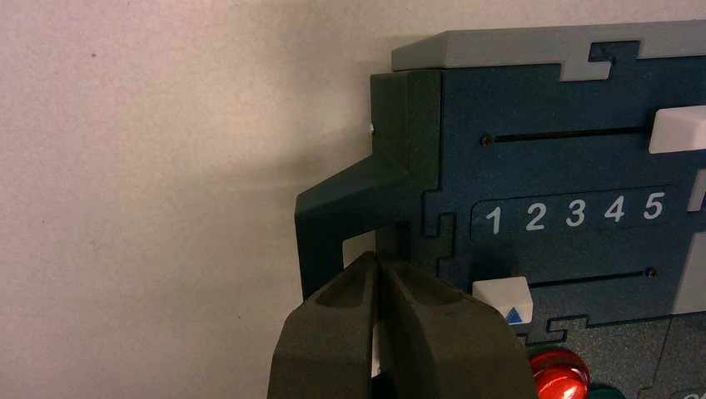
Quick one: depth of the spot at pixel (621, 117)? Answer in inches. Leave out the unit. 4.3
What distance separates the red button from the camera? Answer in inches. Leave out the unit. 5.4
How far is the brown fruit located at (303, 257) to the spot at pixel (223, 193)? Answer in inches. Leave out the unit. Not in frame.
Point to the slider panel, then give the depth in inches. (575, 191), 4.6 inches
